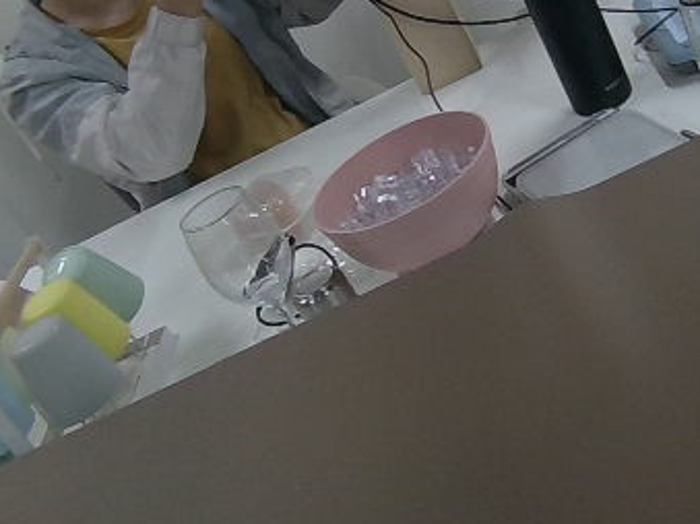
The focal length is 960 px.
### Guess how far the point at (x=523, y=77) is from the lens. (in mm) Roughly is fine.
1188 mm

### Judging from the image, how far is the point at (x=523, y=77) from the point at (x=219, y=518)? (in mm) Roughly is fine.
735 mm

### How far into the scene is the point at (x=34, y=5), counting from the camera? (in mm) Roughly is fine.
1558 mm

